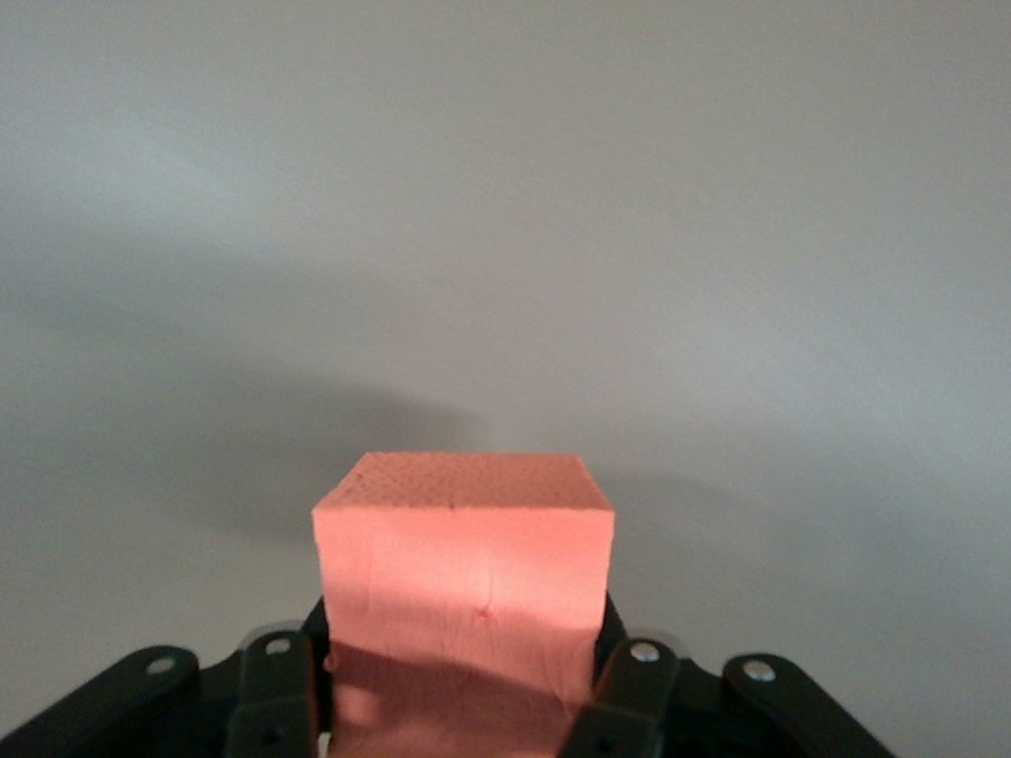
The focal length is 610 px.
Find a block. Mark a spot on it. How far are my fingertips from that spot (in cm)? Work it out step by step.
Where the fingertips would meet: pixel (472, 617), depth ≈ 16.4 cm
Block: pixel (465, 561), depth ≈ 11.7 cm
Ahead = object depth - fingertip depth = 11.7 - 16.4 = -4.7 cm
Right of the fingertips ≈ 0.2 cm
Down from the fingertips ≈ -2.9 cm
Straight-line distance = √(ahead² + right² + down²) = √((-4.7)² + 0.2² + (-2.9)²) = 5.5 cm
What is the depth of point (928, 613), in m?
0.251
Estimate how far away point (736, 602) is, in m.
0.250
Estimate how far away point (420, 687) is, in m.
0.122
